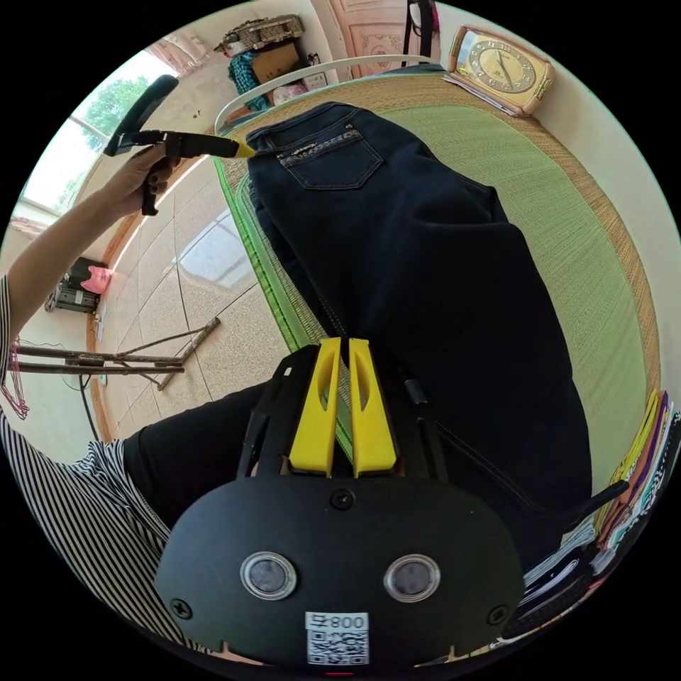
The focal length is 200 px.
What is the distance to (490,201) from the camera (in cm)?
23.4

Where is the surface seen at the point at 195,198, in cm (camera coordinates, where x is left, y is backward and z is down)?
(143.6, -126.4, -143.0)

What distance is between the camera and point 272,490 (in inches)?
1.82

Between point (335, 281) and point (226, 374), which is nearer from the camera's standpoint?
point (335, 281)

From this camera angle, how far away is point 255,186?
0.29 m

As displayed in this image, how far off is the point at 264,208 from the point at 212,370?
1093 mm

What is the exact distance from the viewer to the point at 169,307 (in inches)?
47.25

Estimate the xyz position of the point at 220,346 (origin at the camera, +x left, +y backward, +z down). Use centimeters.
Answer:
(75.2, -106.8, -1.3)

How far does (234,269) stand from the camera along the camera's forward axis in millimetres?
1099

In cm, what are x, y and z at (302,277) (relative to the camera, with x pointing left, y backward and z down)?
(6.2, -27.7, -10.3)

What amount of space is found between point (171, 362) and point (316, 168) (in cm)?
136.6

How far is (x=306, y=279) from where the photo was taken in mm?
276

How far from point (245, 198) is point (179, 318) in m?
1.32

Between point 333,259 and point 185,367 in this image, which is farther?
point 185,367

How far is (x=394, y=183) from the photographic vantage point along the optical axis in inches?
10.30

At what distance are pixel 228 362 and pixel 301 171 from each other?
1.05 meters

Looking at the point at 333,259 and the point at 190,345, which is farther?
the point at 190,345

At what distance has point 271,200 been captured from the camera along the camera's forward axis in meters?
0.28

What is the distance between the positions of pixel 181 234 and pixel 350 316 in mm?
2030

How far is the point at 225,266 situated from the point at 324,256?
1204 mm

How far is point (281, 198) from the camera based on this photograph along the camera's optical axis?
0.932 feet
